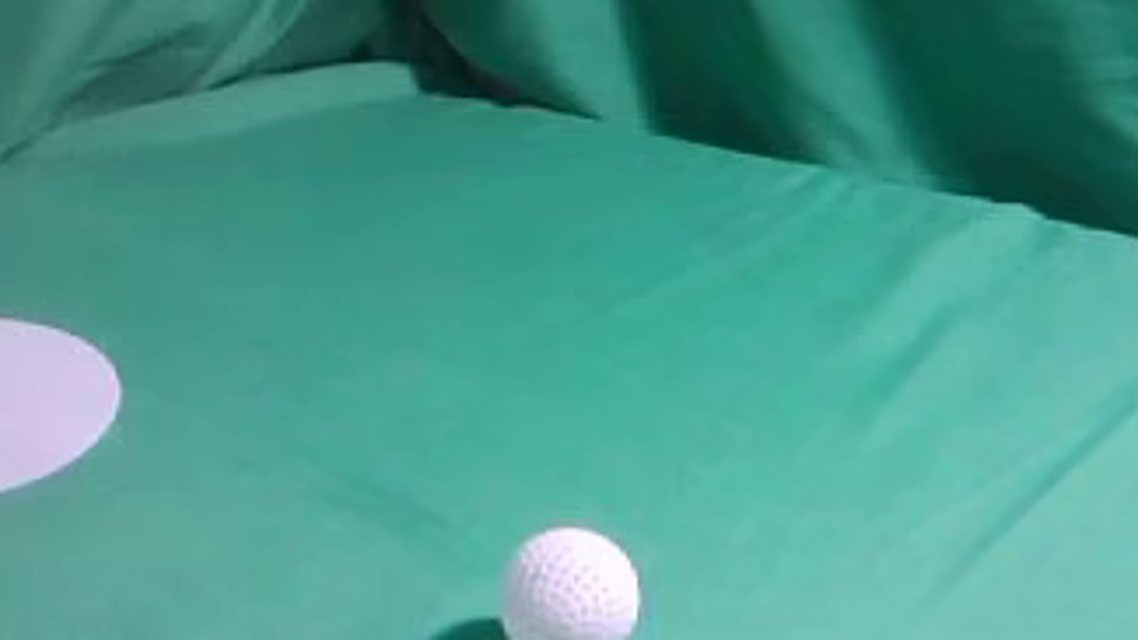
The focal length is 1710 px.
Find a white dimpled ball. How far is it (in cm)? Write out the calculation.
Location: (572, 589)
Edges: (505, 599), (639, 599)
Span in the image = 639 - 505 = 134 px
Real span: about 3.7 cm
Distance from the camera = focal length * real span / span in the image = 1710 * 3.7 / 134 = 47.2 cm
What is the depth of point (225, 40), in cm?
96.0
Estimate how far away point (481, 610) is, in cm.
52.5
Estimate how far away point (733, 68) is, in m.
0.901
